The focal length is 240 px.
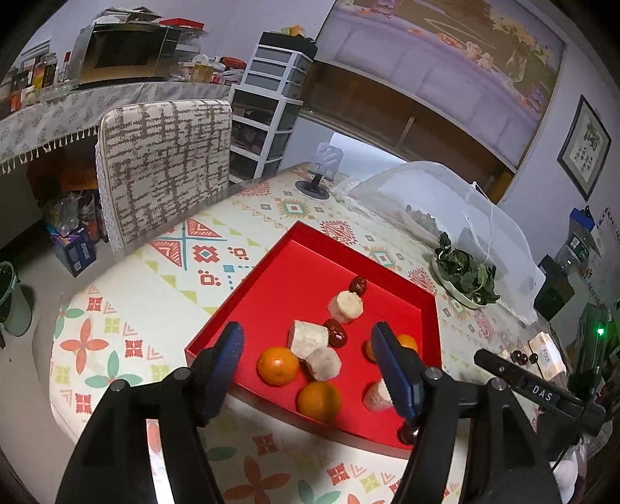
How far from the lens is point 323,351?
0.183 m

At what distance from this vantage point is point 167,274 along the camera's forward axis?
0.222 metres

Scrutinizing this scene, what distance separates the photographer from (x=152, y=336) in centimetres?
16.9

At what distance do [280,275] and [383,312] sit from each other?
0.144m

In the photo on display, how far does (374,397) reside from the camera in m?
0.180

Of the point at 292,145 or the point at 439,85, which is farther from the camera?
the point at 292,145

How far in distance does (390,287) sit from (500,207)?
150.2 cm

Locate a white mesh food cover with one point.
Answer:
[446, 194]

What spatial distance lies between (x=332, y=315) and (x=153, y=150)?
1.478 feet

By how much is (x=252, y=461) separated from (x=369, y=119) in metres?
1.718

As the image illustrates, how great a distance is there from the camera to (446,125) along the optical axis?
116.0 cm

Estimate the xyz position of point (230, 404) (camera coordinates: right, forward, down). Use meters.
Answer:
(-0.061, 0.157, 0.112)

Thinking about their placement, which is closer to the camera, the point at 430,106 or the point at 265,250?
the point at 265,250

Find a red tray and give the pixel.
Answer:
(248, 289)

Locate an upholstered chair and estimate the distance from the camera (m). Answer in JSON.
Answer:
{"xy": [163, 171], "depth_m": 0.419}

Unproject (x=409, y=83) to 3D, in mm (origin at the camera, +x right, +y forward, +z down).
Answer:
(600, 1023, -1066)

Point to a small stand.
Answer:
[320, 182]

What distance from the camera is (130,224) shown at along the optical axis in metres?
0.378

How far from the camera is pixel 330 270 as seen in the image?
32.6cm

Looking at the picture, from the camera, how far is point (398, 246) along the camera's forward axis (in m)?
0.476
